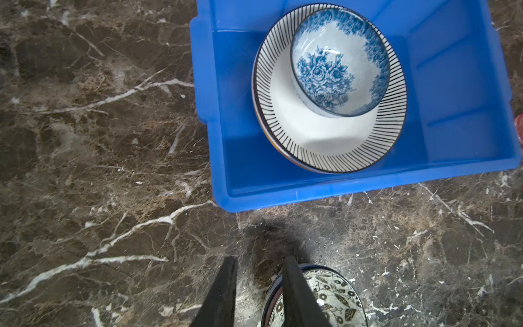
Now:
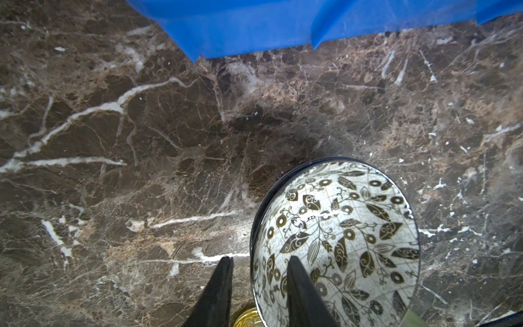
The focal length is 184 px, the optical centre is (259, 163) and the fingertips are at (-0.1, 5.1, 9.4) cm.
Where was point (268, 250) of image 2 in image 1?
out of view
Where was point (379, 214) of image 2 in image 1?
[342, 301]
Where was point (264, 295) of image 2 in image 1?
out of view
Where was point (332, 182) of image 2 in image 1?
[312, 278]
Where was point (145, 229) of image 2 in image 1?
[173, 313]
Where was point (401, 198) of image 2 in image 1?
[353, 292]
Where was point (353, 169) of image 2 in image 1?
[324, 273]
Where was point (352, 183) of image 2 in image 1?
[324, 279]
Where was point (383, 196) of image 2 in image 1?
[343, 290]
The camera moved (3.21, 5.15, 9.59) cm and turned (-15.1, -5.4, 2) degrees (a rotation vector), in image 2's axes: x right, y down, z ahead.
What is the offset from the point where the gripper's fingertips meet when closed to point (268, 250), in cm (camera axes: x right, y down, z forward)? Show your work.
Match in image 1: out of view, so can't triangulate
Depth by eye ≈ 14.1 cm
Right of the camera ≈ 0.7 cm
Down from the camera ≈ 6.3 cm
From the fingertips = (right, down, depth) − fingertips = (0.7, 6.3, 14.1) − (-0.1, 5.1, 9.4) = (0.8, 1.2, 4.7) cm
Between the fingers? no
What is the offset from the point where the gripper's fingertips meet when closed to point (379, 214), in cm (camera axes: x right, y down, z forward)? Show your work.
Match in image 1: (342, 301)
Lens distortion: small, but non-square pixels can throw off triangulation
Depth by eye ≈ 14.1 cm
Right of the camera ≈ 9.2 cm
Down from the camera ≈ 3.6 cm
From the fingertips = (right, down, depth) − fingertips = (9.2, 3.6, 14.1) − (-0.1, 5.1, 9.4) = (9.3, -1.5, 4.7) cm
Between the fingers? no
